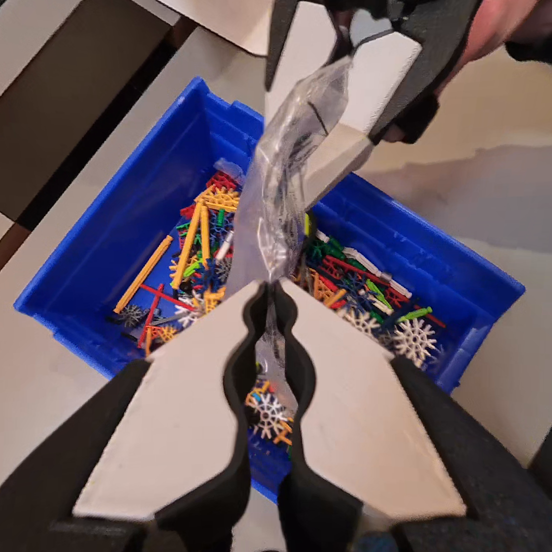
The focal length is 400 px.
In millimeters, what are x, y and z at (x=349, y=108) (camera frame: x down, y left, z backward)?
(-74, -33, -196)

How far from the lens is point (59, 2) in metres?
0.458

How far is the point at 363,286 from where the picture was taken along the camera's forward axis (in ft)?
1.200

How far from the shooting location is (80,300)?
12.75 inches

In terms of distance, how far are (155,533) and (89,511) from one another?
1.2cm

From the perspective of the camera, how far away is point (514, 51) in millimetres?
282

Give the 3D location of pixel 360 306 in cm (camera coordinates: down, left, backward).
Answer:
(3.2, -7.5, -36.0)

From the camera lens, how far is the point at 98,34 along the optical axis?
448 mm

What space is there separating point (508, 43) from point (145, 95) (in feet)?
1.047

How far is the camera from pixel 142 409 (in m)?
0.079

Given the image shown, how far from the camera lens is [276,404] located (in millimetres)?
336

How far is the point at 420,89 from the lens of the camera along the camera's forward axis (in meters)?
0.184

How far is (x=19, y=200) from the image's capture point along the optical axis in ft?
1.315

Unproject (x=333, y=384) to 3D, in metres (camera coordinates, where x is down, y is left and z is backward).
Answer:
(0.025, -0.013, -0.086)
